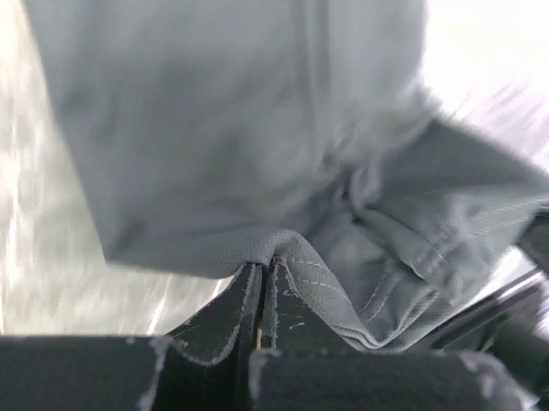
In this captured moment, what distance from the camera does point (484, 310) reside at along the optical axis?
1.365 feet

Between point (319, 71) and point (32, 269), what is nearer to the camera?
point (32, 269)

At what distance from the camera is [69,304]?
0.195m

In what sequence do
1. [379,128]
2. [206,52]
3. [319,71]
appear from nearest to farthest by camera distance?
[206,52]
[319,71]
[379,128]

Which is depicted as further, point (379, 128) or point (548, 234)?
point (379, 128)

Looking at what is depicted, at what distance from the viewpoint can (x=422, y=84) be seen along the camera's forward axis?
282 millimetres

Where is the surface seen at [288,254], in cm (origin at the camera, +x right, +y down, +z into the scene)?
(0.5, 1.8, 15.7)

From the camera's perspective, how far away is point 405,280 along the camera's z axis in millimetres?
187

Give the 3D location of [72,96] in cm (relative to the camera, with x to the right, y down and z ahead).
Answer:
(-8.1, -4.4, 17.3)

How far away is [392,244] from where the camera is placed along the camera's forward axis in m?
0.197

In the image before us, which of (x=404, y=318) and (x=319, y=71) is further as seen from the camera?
(x=319, y=71)

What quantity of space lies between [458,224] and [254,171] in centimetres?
10.5

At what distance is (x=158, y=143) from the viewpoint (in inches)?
7.83

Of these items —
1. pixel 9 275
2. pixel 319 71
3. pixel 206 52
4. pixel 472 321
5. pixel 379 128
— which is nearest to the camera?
pixel 9 275

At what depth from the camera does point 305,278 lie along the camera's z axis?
15.6cm

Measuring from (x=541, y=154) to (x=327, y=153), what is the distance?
0.272 m

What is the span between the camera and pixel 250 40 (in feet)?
0.685

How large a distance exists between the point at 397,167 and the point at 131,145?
14.7 cm

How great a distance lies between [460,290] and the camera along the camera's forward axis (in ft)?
0.616

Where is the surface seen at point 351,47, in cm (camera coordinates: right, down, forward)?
(4.4, -8.9, 24.2)

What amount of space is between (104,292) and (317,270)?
107mm

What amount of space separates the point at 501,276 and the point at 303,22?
1.112ft

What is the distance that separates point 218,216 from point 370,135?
0.357 ft
